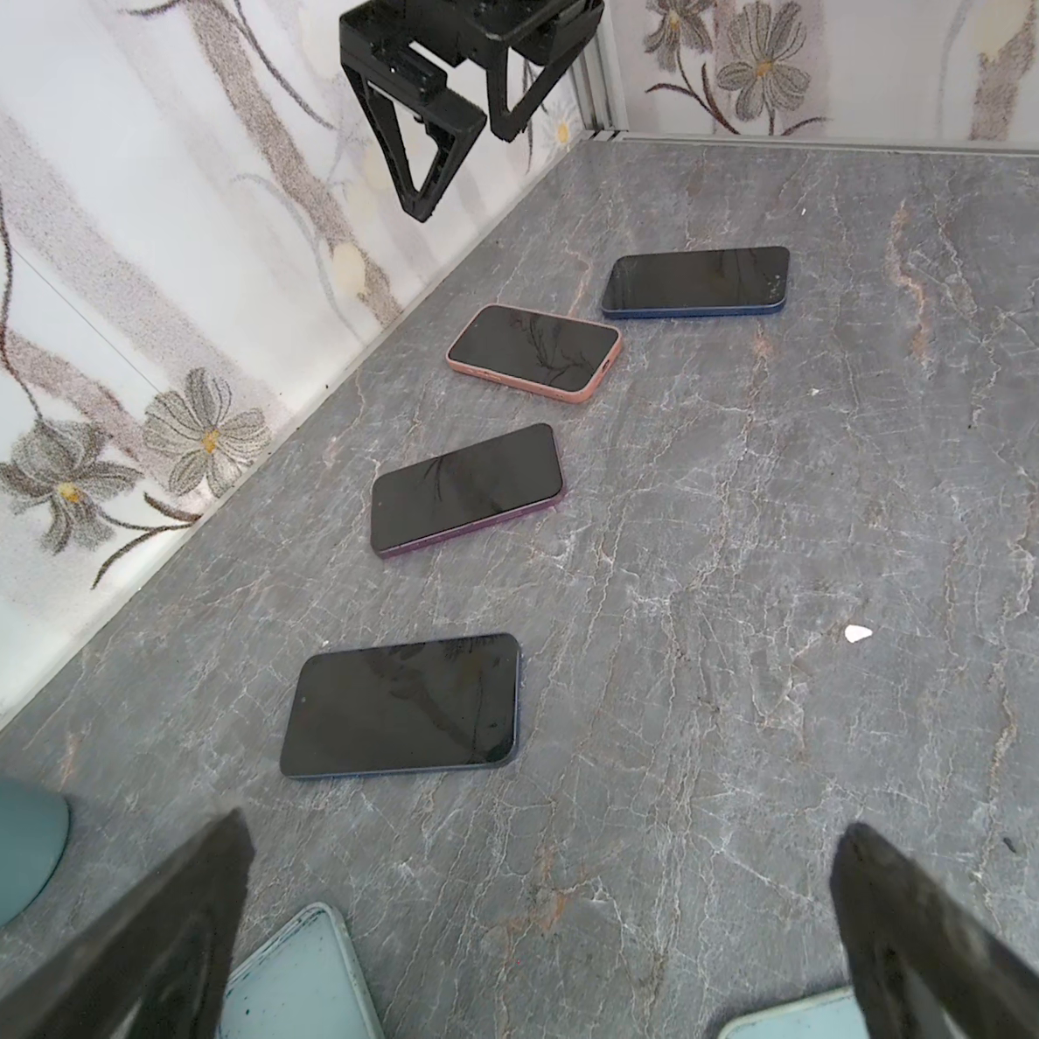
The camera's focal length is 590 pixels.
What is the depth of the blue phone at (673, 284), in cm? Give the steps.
True size ≈ 14.5 cm
Endpoints: (605, 289), (786, 278)
Apparent size = √((786 − 605)² + (289 − 278)²) = 181 px
Distance = focal length × true size ÷ apparent size = 590 × 14.5 ÷ 181 = 47.3 cm
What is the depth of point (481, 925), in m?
0.278
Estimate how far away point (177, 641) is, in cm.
43.8
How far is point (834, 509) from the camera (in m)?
0.343
